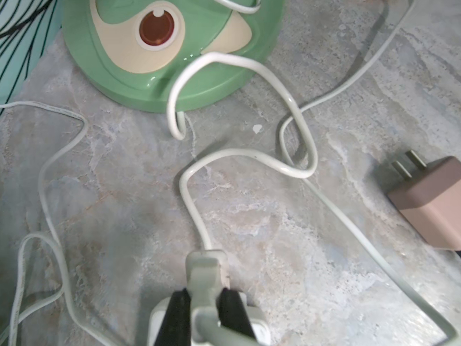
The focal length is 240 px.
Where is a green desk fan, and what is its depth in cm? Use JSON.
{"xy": [154, 10], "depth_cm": 20.4}
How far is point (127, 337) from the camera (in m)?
0.180
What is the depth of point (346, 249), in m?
0.176
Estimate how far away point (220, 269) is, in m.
0.103
